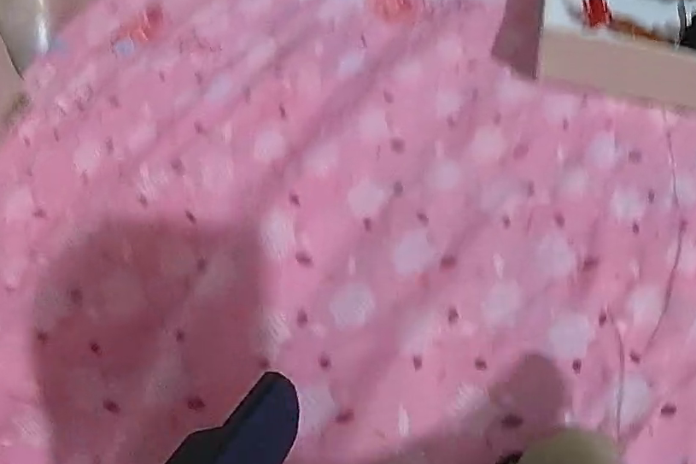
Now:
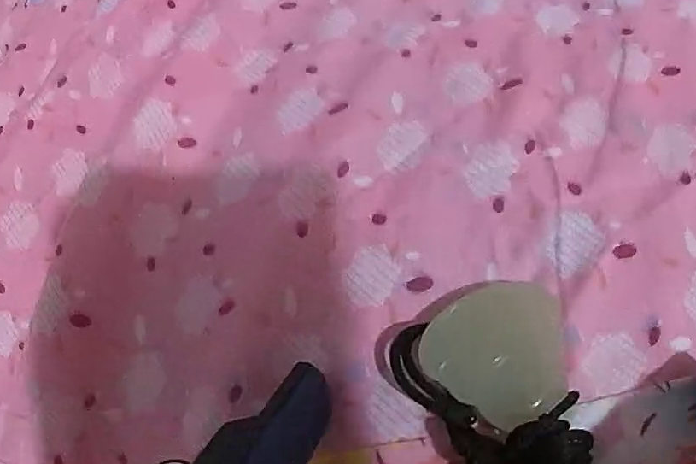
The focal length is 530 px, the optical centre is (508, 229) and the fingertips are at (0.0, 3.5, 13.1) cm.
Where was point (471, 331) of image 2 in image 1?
[554, 463]
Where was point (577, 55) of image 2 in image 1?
[643, 243]
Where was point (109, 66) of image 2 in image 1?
[222, 161]
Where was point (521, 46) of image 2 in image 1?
[599, 229]
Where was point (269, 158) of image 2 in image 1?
[383, 292]
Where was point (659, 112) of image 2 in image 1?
out of view
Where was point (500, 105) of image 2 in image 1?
[580, 281]
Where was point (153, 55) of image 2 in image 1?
[264, 161]
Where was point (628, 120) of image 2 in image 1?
[679, 306]
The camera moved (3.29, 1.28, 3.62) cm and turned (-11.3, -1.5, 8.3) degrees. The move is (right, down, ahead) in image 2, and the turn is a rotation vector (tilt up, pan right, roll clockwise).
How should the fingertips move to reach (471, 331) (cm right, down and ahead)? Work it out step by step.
In image 1: (554, 463)
Lens distortion: noticeable, but triangulation still works here
Corrected for the turn = (554, 463) rotated by (11.3, 1.5, -8.3) degrees = (589, 338)
Parallax in x = 589 - 471 = 118 px
Pixels from centre = 589 - 508 = 81 px
Depth = (focal length * move right - pixels from centre * move ahead) / parallax = (530 * 3.29 - 81 * 3.62) / 118 = (1743.7 - 293.22) / 118 = 1450.48 / 118 = 12.3 cm
Right of the camera = (x - centre x) * depth / focal length = (471 - 508) * 12.3 / 530 = -0.9 cm
Down from the camera = (y - centre y) * depth / focal length = (331 - 229) * 12.3 / 530 = 2.4 cm
Offset = (right, down, depth) - fingertips = (-0.9, 2.4, 12.3) - (0.0, 3.5, 13.1) = (-0.9, -1.1, -0.8) cm
Between the fingers? maybe
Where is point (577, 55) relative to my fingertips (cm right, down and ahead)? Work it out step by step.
In image 1: (643, 243)
Lens distortion: small
Corrected for the turn = (643, 243) rotated by (11.3, 1.5, -8.3) degrees = (653, 116)
Parallax in x = 653 - 577 = 76 px
Pixels from centre = 653 - 508 = 145 px
Depth = (focal length * move right - pixels from centre * move ahead) / parallax = (530 * 3.29 - 145 * 3.62) / 76 = (1743.7 - 524.9) / 76 = 1218.8 / 76 = 16.0 cm
Right of the camera ~ 2.2 cm
Down from the camera ~ -5.5 cm
Offset = (right, down, depth) - fingertips = (2.2, -5.5, 16.0) - (0.0, 3.5, 13.1) = (2.2, -9.0, 2.9) cm
Between the fingers? no
